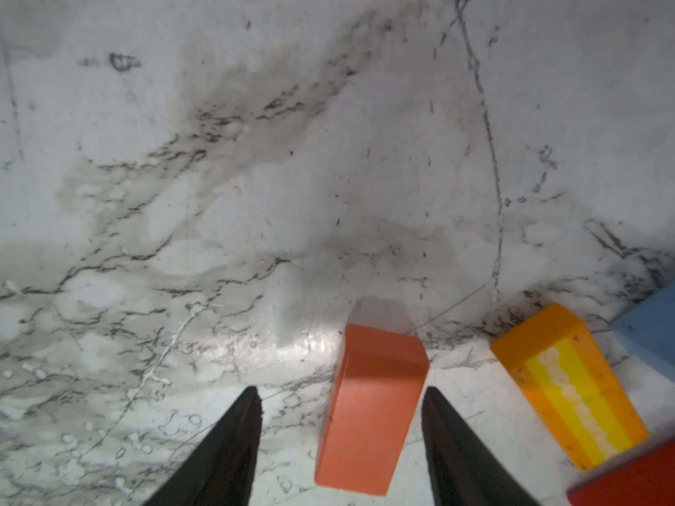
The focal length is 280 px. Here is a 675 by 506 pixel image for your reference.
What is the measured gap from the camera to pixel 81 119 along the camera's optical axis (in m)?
0.090

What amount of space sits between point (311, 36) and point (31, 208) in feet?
0.358

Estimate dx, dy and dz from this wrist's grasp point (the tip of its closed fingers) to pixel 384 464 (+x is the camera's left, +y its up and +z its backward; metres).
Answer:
(-0.017, -0.028, -0.014)

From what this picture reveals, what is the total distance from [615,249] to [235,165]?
0.438ft

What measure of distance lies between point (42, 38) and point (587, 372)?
197 mm

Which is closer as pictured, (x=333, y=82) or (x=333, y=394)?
(x=333, y=82)

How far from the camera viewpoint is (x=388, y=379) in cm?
9.8

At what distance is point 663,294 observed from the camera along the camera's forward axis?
98 mm

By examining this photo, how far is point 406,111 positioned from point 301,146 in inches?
1.36

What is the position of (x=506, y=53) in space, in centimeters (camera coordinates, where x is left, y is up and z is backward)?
(-5.0, 5.5, -8.0)

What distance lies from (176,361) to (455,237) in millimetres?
116

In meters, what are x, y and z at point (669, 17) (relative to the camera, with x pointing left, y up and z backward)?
(-0.095, 0.063, -0.076)

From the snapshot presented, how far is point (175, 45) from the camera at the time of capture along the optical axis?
83 mm

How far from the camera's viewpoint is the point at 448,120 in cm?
8.6

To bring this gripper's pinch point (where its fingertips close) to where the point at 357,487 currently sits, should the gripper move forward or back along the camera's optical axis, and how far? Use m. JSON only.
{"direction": "forward", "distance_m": 0.018}

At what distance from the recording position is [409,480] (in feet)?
0.434

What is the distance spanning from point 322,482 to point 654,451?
143mm

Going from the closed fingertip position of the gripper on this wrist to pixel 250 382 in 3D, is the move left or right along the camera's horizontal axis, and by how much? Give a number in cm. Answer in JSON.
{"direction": "left", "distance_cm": 3.6}

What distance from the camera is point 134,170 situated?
0.309 ft

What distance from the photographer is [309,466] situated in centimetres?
13.1

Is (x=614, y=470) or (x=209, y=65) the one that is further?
(x=614, y=470)

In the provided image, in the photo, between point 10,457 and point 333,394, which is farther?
point 10,457

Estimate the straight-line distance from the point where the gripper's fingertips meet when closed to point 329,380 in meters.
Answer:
0.022

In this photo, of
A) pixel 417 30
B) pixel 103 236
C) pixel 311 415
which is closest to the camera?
pixel 417 30

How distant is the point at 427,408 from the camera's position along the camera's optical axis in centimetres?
9.2

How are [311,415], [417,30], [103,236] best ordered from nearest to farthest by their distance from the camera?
[417,30]
[103,236]
[311,415]

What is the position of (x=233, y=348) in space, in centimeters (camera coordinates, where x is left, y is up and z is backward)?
(4.1, -3.5, -11.4)
